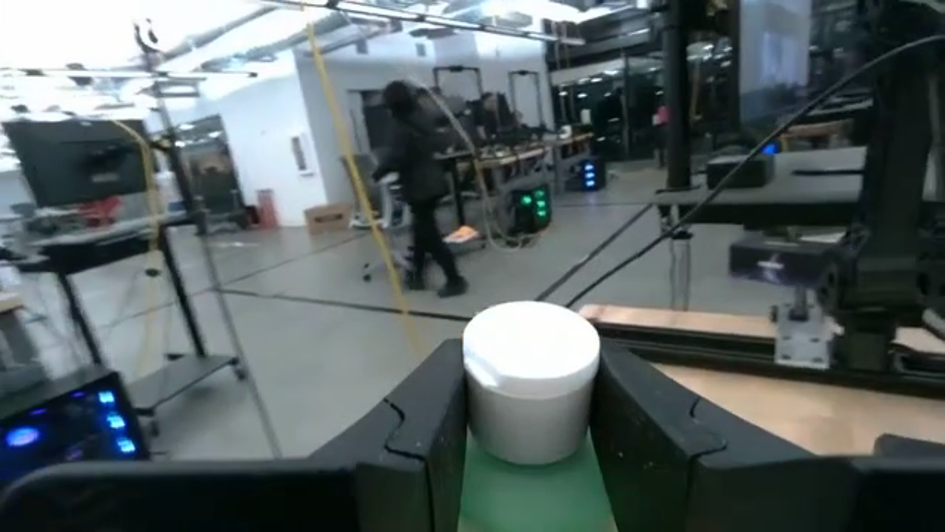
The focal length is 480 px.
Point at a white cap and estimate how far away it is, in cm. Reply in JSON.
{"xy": [530, 379], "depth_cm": 8.2}
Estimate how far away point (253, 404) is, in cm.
245.5
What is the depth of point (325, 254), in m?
5.319
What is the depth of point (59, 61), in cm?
417.7
